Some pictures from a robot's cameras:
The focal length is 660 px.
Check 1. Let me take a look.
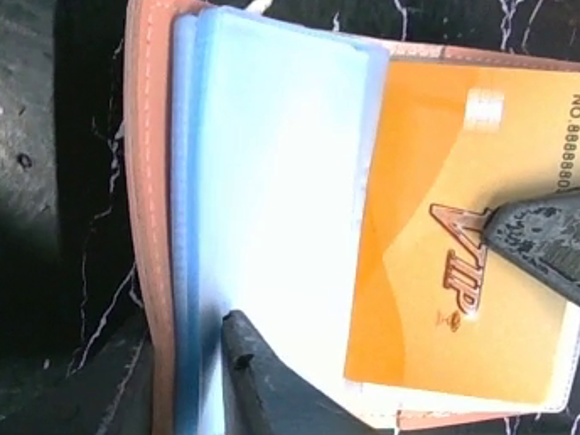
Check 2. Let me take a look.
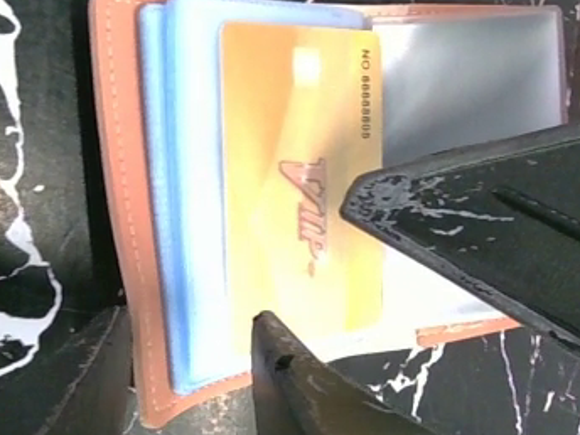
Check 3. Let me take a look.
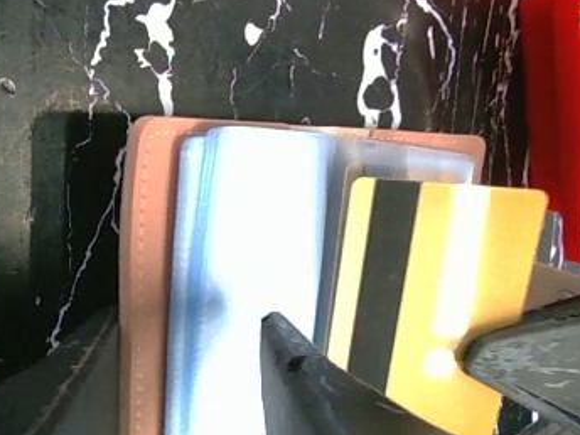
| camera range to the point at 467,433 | 203 mm |
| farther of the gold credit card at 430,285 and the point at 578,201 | the point at 578,201 |
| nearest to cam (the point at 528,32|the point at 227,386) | the point at 227,386 |
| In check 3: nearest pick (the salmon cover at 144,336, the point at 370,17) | the salmon cover at 144,336 |
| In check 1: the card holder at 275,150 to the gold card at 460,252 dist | 60 mm |
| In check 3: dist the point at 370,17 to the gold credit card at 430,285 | 84 mm |
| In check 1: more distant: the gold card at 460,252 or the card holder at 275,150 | the gold card |
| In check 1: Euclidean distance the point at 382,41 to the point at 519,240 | 61 mm |
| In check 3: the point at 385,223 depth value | 184 mm |
